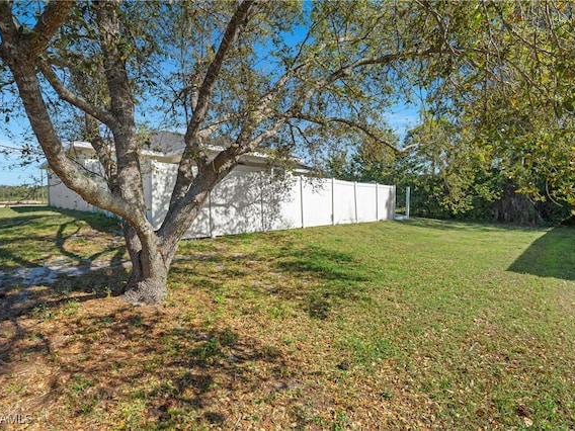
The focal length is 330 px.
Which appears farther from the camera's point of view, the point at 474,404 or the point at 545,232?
the point at 545,232

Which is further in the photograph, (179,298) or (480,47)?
(179,298)

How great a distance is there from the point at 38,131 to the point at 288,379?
2970 mm

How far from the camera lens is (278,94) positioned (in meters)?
5.20

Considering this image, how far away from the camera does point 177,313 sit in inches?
162

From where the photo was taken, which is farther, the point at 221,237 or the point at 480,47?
the point at 221,237

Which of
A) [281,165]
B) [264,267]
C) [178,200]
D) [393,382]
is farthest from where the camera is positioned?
[281,165]

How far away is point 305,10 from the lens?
5.60 metres

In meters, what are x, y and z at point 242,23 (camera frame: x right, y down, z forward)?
(-0.60, -2.55, 4.41)

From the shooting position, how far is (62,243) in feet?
25.1

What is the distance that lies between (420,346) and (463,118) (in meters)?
2.75

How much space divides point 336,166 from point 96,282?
625cm

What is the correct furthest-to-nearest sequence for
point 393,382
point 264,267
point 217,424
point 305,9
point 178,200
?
point 264,267
point 305,9
point 178,200
point 393,382
point 217,424

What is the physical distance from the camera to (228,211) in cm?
949

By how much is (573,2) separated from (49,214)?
15.0m

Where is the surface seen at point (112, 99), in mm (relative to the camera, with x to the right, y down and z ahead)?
(-2178, -1444, 4130)

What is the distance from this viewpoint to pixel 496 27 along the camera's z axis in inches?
126

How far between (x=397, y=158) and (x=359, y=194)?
23.1 feet

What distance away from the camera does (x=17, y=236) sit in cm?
845

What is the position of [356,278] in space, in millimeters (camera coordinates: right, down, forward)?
(1240, 1135, 5949)

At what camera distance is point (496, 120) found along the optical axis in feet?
11.0

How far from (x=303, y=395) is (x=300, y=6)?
5638mm

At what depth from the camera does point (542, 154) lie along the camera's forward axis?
2.89 m
